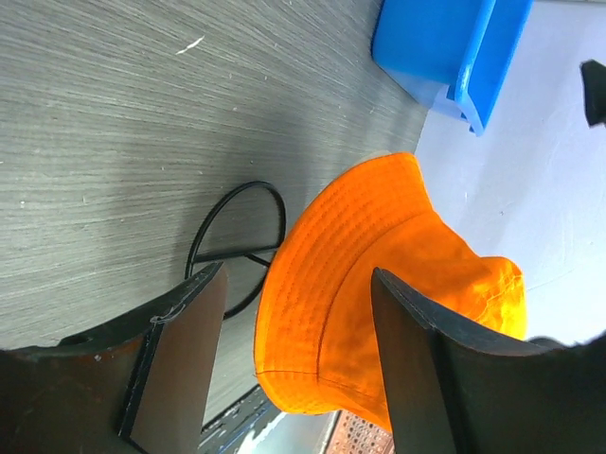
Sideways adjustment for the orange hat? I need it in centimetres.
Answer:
5.2 centimetres right
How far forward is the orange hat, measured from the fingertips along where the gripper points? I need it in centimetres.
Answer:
9.0 centimetres
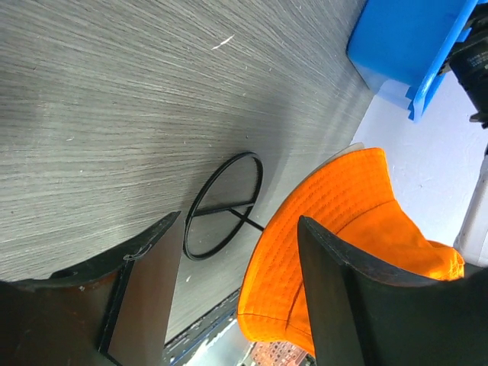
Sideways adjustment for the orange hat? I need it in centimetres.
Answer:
9.1 centimetres right
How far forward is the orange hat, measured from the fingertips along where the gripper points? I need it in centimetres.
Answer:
7.4 centimetres
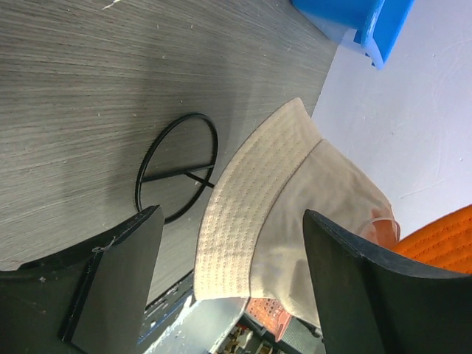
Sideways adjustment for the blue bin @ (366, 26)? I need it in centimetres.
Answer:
15.5 centimetres right
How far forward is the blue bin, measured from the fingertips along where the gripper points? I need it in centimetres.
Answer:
27.2 centimetres
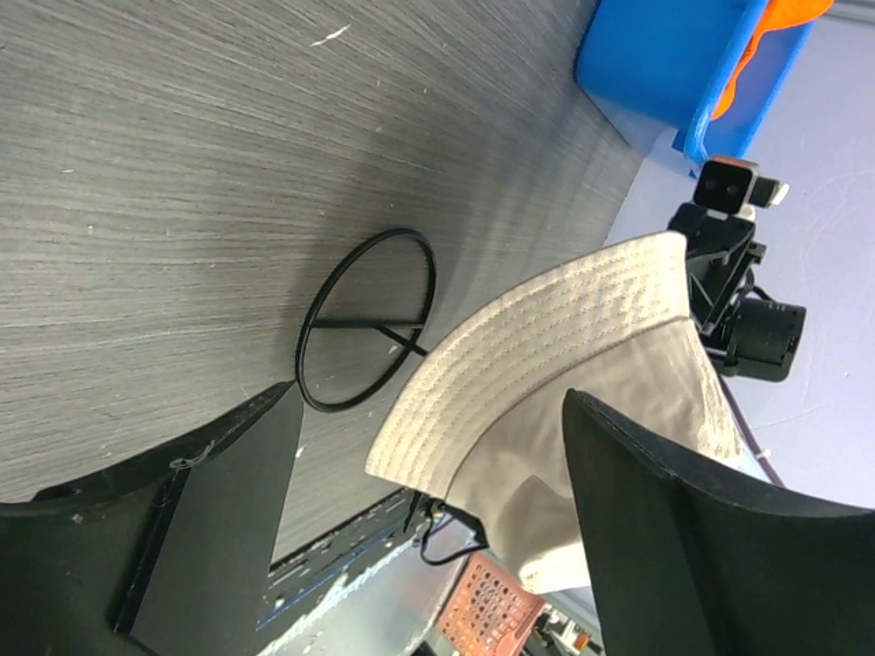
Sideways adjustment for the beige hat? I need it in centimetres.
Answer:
8.1 centimetres right
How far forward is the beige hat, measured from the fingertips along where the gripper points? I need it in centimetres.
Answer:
8.6 centimetres
